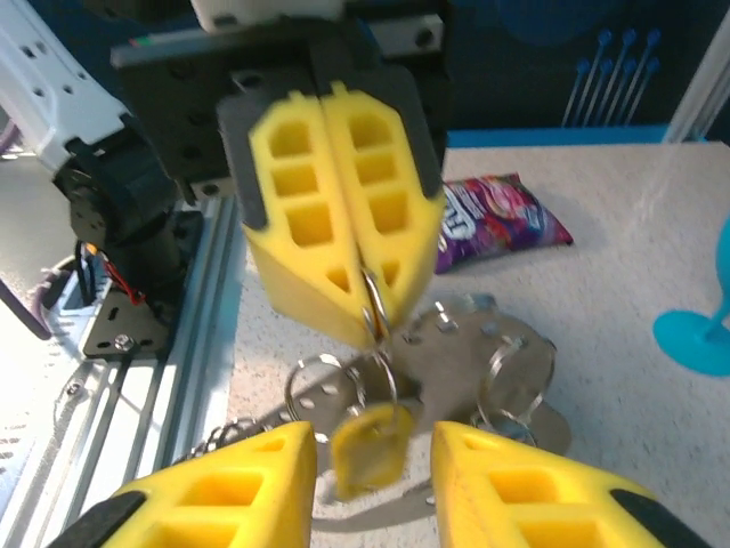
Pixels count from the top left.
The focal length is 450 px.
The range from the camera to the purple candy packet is 48 centimeters.
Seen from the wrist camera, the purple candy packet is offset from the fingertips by 14 centimeters right.
